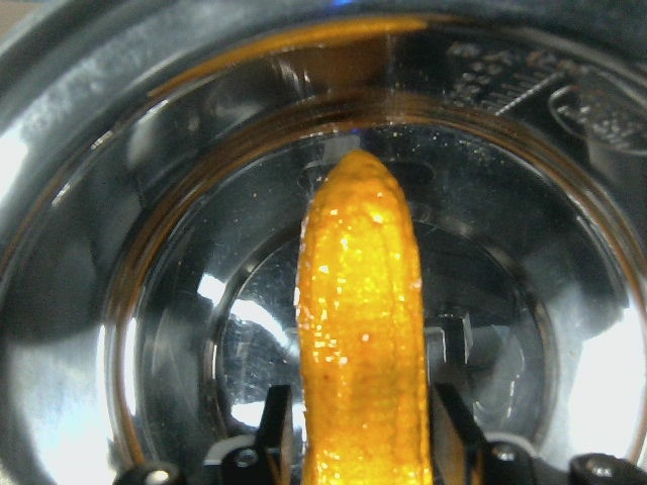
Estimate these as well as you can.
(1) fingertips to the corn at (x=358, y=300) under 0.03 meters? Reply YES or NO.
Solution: NO
